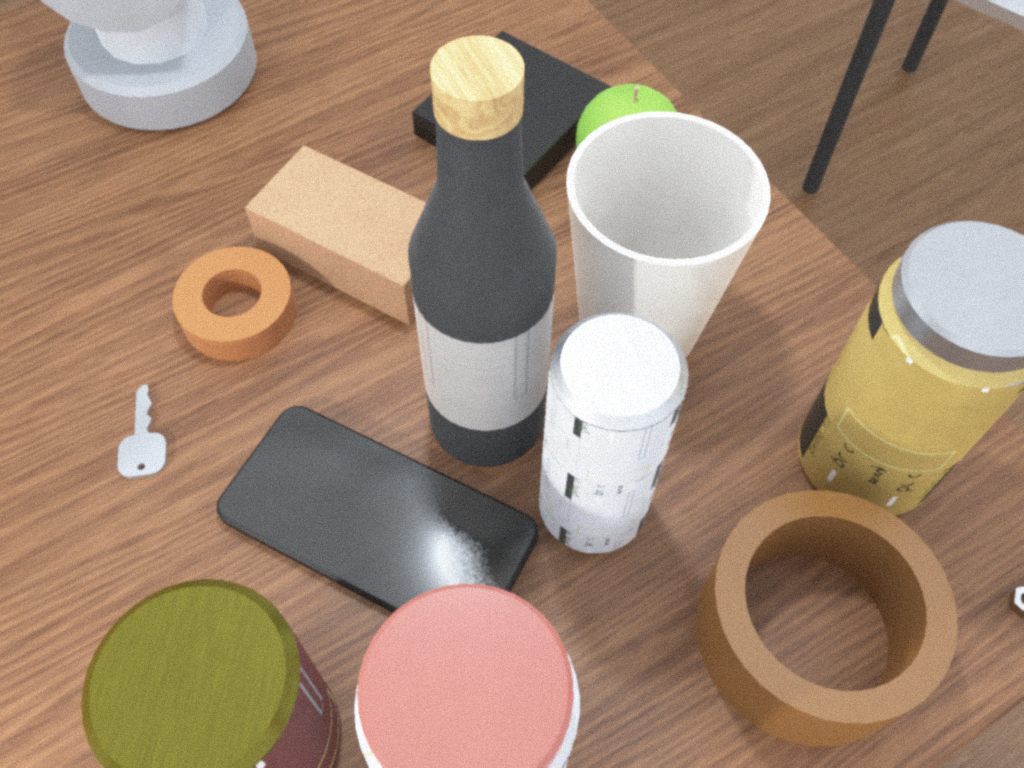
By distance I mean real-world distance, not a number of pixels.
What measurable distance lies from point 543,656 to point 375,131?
0.401 metres

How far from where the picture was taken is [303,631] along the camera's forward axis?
1.485 ft

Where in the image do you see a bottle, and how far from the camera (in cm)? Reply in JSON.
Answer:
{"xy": [482, 263], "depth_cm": 36.4}

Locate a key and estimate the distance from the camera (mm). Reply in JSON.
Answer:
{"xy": [142, 444], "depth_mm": 497}

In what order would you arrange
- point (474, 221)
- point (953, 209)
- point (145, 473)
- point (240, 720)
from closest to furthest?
point (240, 720), point (474, 221), point (145, 473), point (953, 209)

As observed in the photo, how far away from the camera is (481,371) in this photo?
1.364ft

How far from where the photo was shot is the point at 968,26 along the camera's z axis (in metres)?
1.894

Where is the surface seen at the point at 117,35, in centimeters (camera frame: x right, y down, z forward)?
(-23.3, -20.6, 57.8)

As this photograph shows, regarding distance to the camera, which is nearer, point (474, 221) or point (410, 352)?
point (474, 221)

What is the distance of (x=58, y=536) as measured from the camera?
47.5 centimetres

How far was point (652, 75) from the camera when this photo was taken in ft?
2.108

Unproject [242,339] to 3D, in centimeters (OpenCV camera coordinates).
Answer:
(-14.1, -2.3, 51.2)

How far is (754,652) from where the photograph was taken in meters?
0.401

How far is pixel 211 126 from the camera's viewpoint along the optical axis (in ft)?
2.021

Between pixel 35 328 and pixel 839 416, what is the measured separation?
423mm

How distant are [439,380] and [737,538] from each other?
0.148 m

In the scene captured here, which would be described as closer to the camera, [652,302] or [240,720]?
[240,720]

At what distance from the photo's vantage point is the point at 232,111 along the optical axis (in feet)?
2.043

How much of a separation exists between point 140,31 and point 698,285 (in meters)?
0.355
